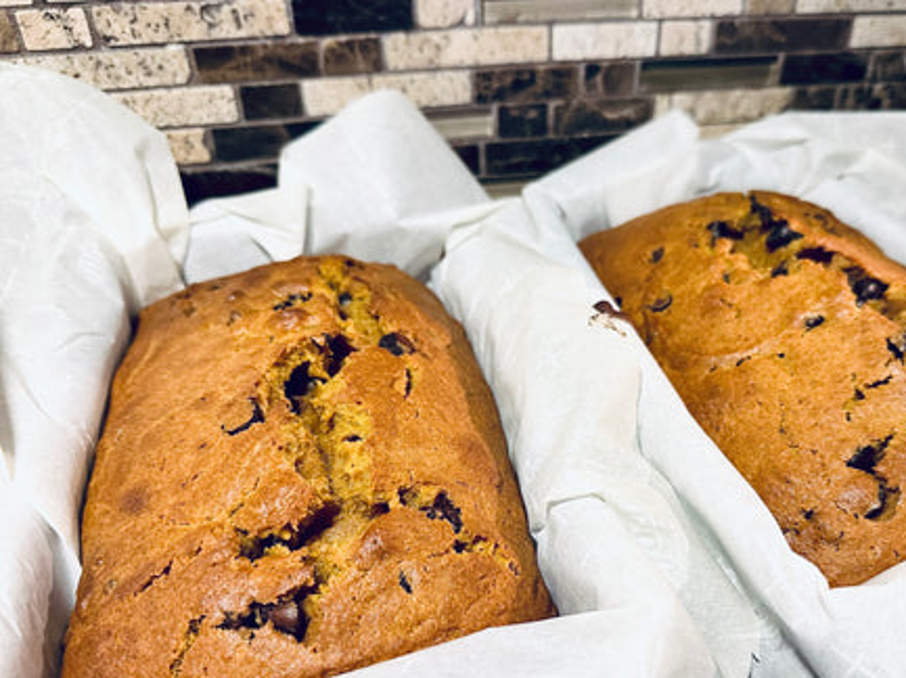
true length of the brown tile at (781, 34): 7.4 centimeters
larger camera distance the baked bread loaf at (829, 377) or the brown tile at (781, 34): The brown tile
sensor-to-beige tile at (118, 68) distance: 50.0 centimeters
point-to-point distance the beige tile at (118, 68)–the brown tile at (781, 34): 34.1 centimeters
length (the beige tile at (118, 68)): 8.7 centimeters
